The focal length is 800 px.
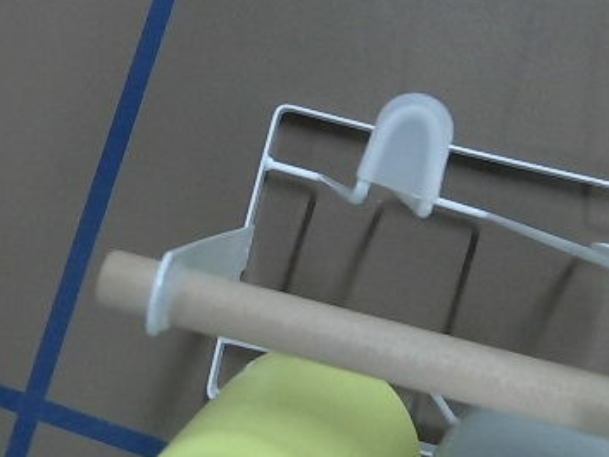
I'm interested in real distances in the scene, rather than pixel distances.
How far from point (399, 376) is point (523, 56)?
0.212 metres

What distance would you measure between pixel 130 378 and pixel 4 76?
0.491ft

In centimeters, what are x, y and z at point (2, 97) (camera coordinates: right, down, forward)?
(-13.9, -6.0, 36.2)

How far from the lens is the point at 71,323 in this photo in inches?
14.27

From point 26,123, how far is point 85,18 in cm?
5.5

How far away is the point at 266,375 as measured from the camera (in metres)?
0.242

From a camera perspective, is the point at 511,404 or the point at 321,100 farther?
the point at 321,100

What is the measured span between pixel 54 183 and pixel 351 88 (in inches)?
5.57

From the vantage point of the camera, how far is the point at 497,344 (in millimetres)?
350

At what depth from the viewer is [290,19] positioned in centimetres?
35.3

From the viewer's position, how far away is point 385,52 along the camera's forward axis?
351mm

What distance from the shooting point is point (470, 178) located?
34.9 cm

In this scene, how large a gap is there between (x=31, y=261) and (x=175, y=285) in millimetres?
203

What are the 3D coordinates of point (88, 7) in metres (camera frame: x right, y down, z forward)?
(-0.099, -0.101, 0.359)

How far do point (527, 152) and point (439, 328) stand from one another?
0.086 m

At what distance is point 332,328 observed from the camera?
0.598ft

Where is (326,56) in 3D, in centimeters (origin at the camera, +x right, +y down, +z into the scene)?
(1.0, -7.7, 35.2)

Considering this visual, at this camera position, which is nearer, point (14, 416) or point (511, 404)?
point (511, 404)

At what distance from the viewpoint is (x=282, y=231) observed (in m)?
0.354

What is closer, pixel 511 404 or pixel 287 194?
pixel 511 404

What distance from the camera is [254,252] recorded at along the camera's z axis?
1.165ft
